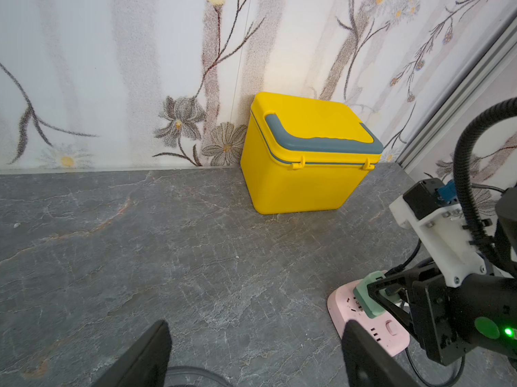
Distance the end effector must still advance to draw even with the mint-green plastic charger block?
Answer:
around 144 millimeters
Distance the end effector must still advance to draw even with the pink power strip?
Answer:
around 150 millimeters
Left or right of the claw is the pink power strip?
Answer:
right
